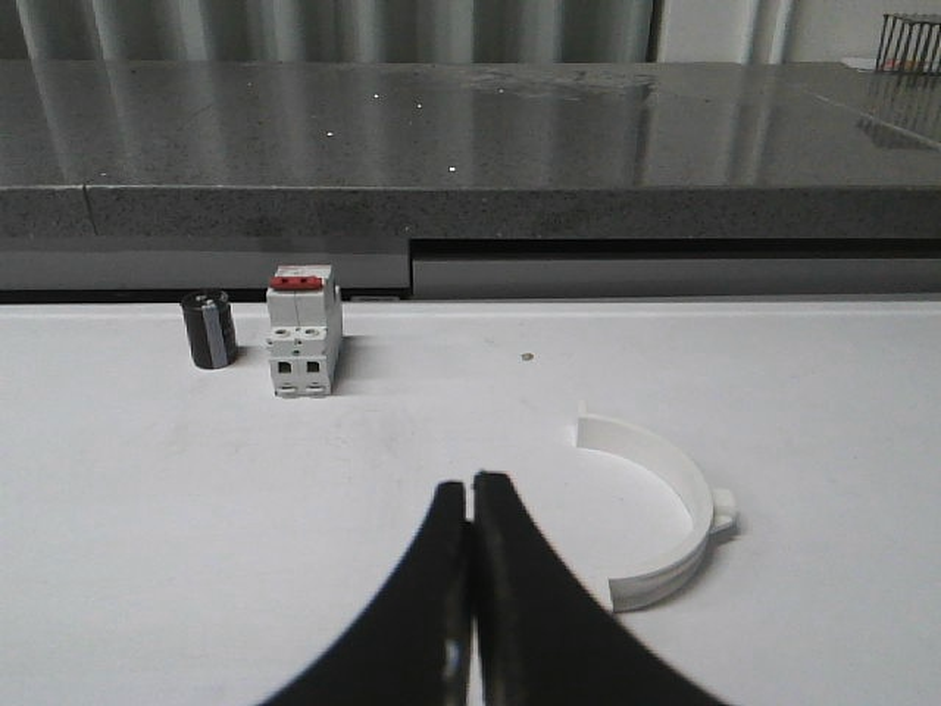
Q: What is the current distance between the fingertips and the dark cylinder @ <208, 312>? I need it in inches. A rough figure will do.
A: I'd put it at 16 in.
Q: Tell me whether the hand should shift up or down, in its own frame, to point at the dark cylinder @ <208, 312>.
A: Move down.
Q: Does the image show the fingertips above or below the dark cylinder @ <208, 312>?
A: In the image, the fingertips are below the dark cylinder @ <208, 312>.
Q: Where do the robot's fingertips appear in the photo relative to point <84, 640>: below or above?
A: The robot's fingertips appear above point <84, 640> in the photo.
